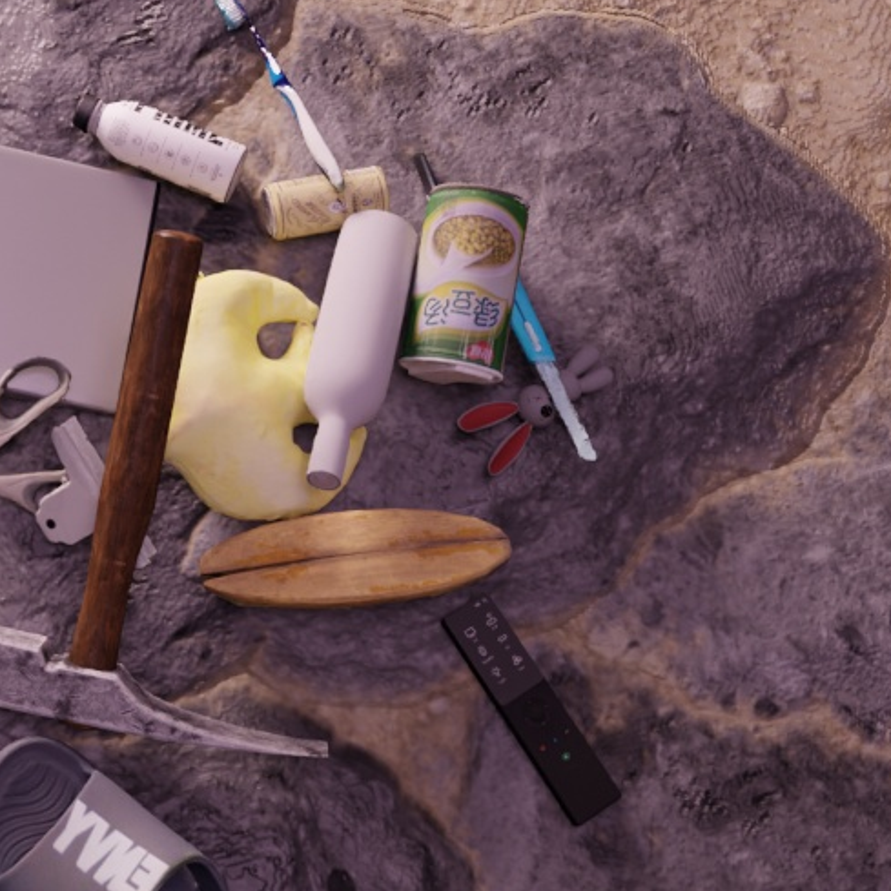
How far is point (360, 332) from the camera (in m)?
1.023
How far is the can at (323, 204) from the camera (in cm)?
111.3
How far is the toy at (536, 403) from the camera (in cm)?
109.1
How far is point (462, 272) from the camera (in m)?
1.046
